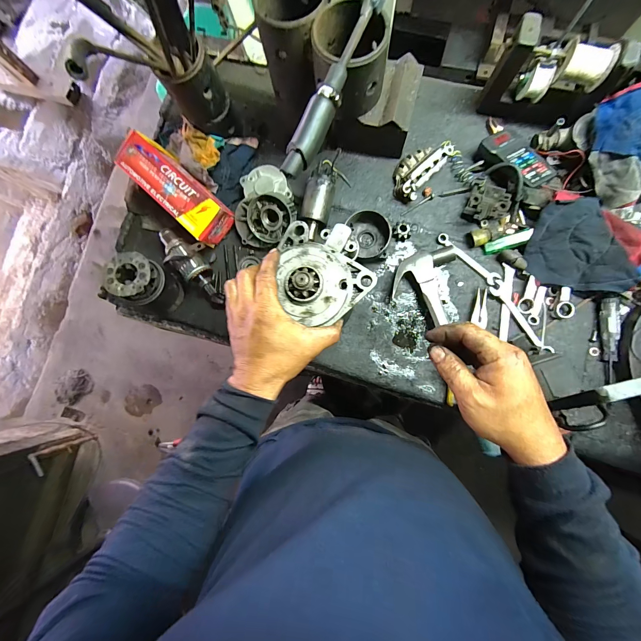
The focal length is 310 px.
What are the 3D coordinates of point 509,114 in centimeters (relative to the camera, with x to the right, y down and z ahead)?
(33.3, -36.2, 53.8)

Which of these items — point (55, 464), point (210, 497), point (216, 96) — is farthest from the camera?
point (55, 464)

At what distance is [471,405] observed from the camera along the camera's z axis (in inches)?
10.92

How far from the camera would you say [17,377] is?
1.708m

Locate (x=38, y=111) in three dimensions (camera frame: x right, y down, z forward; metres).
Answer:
(-1.728, -1.282, 1.871)

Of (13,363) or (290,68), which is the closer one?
(290,68)

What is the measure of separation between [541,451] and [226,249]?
1.788 feet

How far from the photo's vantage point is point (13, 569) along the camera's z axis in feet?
3.753

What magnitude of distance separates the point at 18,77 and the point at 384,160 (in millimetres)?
2563

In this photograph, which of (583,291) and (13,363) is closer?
(583,291)

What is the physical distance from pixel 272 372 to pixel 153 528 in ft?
0.585

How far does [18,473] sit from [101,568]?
1264 millimetres

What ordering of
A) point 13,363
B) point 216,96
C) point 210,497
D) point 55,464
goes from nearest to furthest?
point 210,497 < point 216,96 < point 55,464 < point 13,363

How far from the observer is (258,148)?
0.568m

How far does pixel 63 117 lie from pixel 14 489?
6.897 ft

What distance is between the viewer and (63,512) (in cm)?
128.8

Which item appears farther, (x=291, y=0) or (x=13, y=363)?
(x=13, y=363)

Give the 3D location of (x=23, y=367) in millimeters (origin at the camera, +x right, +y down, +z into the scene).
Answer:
(-1666, 262, 1716)

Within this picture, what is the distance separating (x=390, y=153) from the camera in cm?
54.4

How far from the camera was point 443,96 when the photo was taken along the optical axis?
21.95 inches

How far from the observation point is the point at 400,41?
2.872ft

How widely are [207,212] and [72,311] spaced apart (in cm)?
142.8

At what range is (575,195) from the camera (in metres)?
0.468
